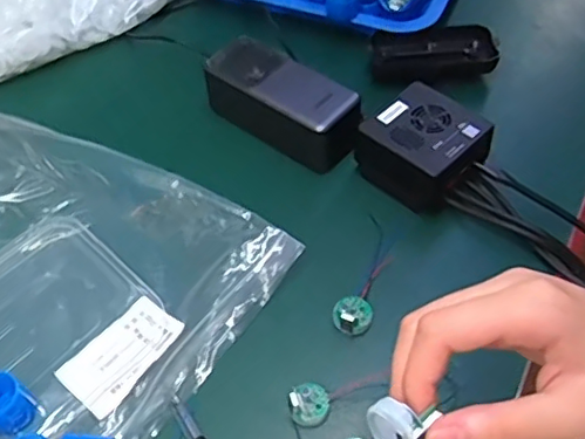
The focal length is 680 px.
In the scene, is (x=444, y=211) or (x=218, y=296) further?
(x=444, y=211)

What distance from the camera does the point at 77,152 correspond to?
0.536 metres

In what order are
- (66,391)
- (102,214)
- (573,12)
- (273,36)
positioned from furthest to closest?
1. (573,12)
2. (273,36)
3. (102,214)
4. (66,391)

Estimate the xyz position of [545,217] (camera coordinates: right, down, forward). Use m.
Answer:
(0.183, -0.001, 0.498)

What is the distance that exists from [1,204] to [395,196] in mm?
310

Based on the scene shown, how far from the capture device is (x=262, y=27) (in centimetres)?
61.7

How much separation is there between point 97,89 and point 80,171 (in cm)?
17.5

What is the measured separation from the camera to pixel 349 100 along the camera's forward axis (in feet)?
1.747

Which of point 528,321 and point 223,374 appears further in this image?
point 223,374

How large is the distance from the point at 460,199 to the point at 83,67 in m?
0.387

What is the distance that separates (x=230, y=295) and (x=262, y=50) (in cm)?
22.5

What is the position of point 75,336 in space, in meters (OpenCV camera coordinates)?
(-0.149, 0.080, 0.464)

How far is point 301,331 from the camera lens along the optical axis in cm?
46.6

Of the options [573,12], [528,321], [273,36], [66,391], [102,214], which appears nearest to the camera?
[528,321]

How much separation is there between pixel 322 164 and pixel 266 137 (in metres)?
0.059

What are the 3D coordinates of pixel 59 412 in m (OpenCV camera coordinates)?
(-0.150, 0.125, 0.435)

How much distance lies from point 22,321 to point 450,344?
322mm

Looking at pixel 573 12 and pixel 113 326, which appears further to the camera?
pixel 573 12

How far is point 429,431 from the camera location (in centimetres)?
25.6

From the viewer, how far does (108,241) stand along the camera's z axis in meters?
0.498

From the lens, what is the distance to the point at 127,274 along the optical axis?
48.5cm

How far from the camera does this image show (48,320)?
468mm

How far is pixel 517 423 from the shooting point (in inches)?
10.07
